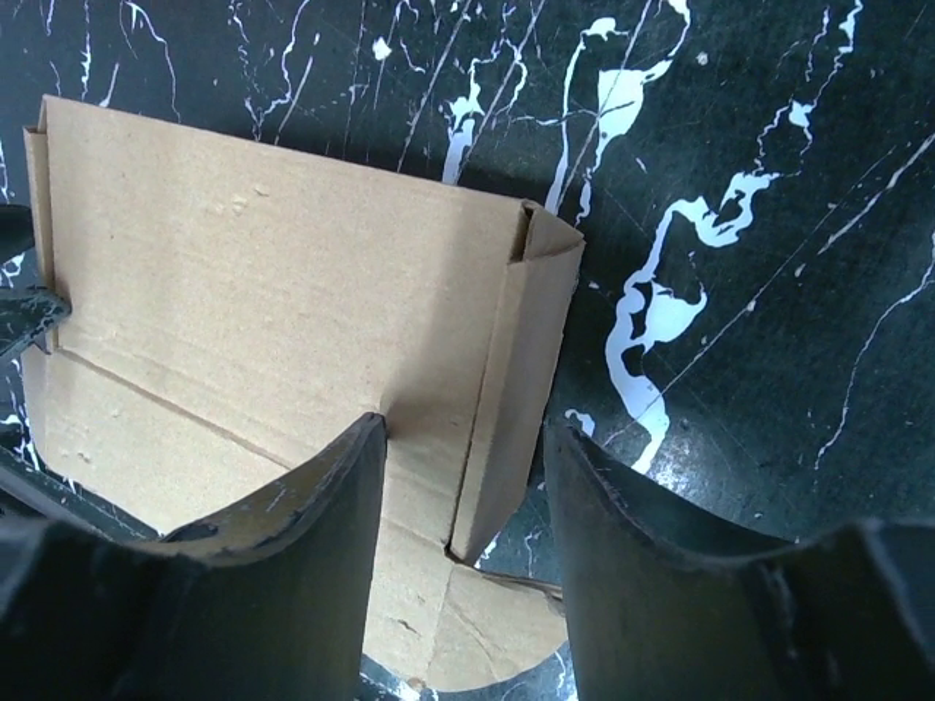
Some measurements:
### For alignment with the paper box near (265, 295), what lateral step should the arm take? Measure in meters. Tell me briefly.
I'd say 0.056 m to the left.

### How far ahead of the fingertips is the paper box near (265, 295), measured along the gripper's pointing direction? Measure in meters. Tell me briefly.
I'd say 0.034 m.

